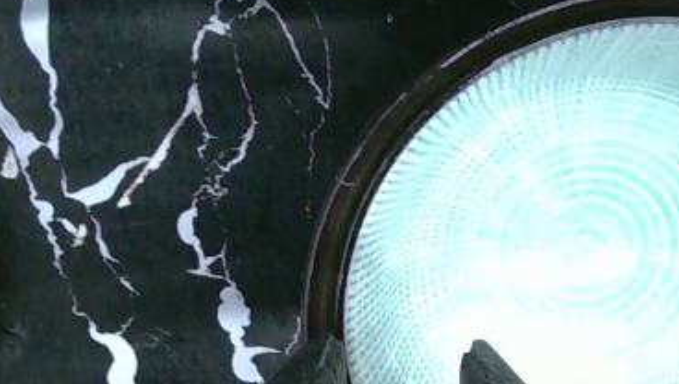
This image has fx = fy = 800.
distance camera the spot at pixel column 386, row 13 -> Approximately 0.199 m
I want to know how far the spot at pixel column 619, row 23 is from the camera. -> Approximately 0.133 m
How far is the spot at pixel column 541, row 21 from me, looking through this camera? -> Approximately 0.134 m
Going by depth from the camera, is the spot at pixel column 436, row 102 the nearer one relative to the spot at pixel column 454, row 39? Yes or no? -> Yes
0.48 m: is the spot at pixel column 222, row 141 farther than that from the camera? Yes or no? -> No
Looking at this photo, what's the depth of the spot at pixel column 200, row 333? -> Approximately 0.218 m
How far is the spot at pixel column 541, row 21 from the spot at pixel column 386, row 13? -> Approximately 0.071 m
